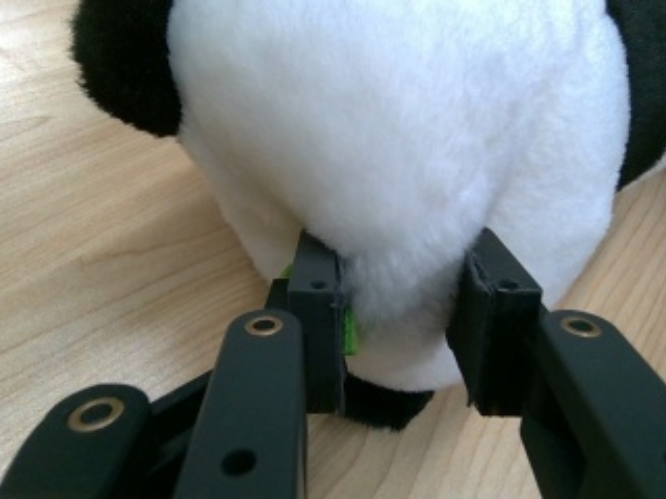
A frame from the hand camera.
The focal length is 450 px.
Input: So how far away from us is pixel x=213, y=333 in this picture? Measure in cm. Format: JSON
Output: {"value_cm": 14.0}
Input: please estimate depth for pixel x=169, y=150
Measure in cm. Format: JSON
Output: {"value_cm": 17.4}
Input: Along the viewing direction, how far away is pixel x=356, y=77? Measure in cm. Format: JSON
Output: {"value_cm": 8.3}
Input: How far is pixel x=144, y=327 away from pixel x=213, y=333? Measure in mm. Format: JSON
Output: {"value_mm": 20}
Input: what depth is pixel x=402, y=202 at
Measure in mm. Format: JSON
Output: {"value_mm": 97}
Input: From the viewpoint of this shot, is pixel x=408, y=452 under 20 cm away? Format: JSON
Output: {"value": true}
